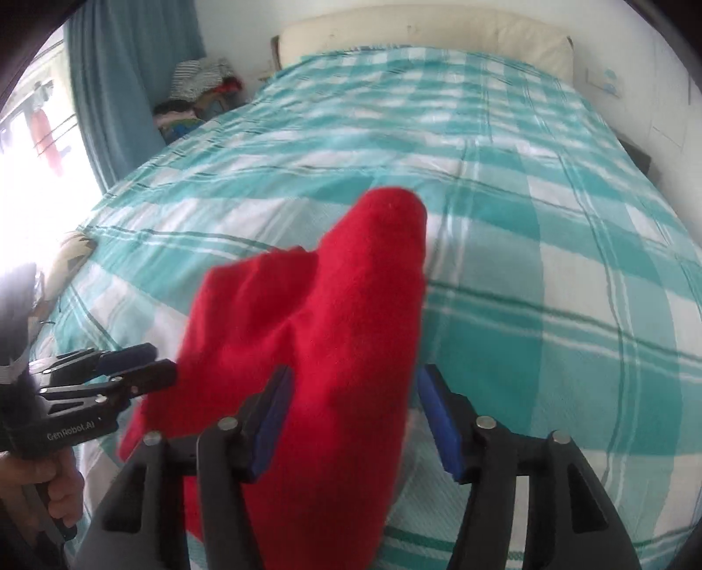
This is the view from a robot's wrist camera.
Depth-wise, of the point at (x=166, y=211) and the point at (x=267, y=94), the nearer is the point at (x=166, y=211).
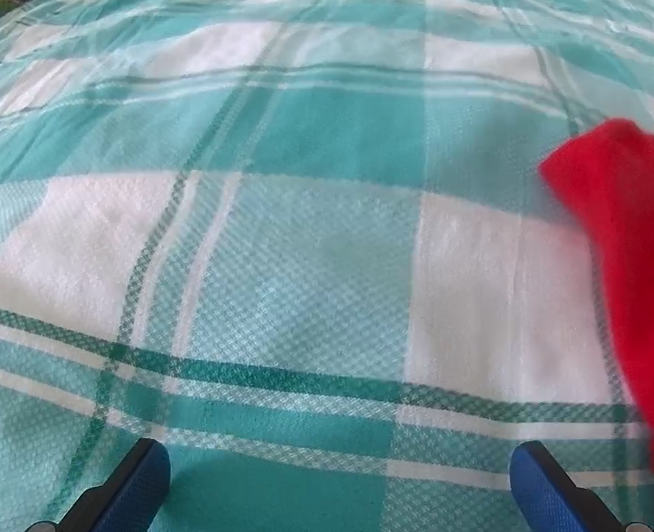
Depth-wise, of the point at (x=341, y=225) and the point at (x=525, y=353), the nearer is the point at (x=525, y=353).
